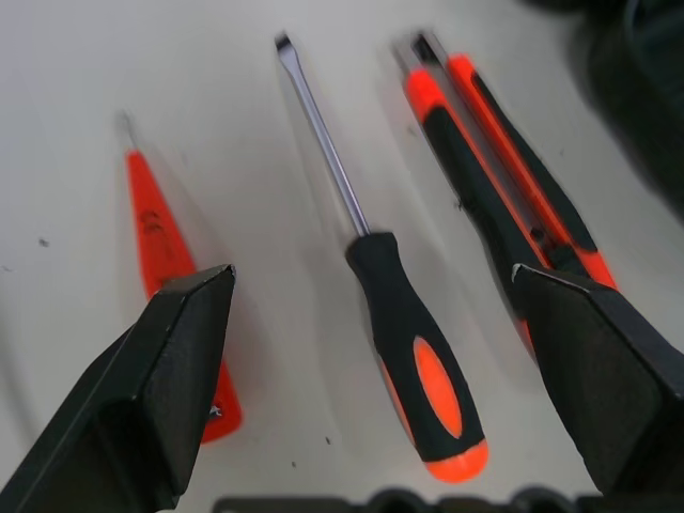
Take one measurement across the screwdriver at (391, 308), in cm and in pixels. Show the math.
Real size ≈ 17.2 cm
Edges: (275, 46), (468, 479)
Apparent size = √((468 − 275)² + (479 − 46)²) = 474 px
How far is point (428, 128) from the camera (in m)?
0.168
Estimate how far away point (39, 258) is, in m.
0.142
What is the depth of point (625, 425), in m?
0.065
